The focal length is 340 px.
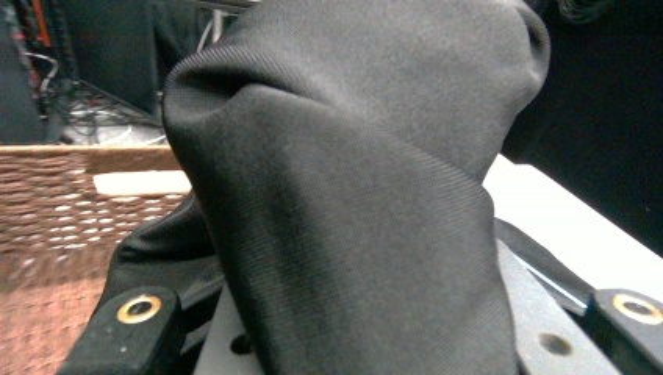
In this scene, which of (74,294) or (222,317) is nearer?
(222,317)

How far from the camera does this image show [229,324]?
64mm

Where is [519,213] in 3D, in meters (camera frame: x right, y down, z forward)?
(0.307, 0.042, 0.550)

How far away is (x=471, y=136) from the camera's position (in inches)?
2.50

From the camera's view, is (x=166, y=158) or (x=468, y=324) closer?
(x=468, y=324)

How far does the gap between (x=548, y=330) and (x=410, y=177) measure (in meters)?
0.036

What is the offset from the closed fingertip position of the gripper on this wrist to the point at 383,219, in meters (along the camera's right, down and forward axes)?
(-0.001, -0.002, -0.058)

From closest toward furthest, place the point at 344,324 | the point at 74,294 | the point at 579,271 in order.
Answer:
1. the point at 344,324
2. the point at 74,294
3. the point at 579,271

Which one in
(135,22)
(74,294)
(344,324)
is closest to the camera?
(344,324)

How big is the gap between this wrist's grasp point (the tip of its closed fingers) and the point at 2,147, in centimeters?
29.3

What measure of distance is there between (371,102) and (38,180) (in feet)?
1.055

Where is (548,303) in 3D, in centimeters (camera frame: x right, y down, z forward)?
(4.2, 2.2, 6.5)

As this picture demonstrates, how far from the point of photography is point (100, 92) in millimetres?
1602

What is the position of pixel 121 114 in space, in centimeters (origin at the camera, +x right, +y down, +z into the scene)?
(-102.2, -35.4, 163.9)

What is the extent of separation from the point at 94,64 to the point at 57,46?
163mm

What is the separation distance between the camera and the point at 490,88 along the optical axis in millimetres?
66

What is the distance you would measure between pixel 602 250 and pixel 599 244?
0.54 inches

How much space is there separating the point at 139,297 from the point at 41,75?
1924 millimetres

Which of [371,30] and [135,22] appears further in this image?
[135,22]

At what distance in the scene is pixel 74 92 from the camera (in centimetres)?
163.1

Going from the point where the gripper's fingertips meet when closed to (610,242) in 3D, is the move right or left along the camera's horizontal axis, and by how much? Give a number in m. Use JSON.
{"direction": "right", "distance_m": 0.436}

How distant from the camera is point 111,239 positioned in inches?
12.98

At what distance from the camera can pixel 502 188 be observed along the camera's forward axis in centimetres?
60.1

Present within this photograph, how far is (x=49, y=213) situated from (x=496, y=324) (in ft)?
1.173

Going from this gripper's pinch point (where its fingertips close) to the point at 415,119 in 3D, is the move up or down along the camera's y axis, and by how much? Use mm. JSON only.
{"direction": "up", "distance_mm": 20}

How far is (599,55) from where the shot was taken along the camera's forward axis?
3.280 ft

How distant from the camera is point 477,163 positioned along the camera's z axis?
6.4 cm
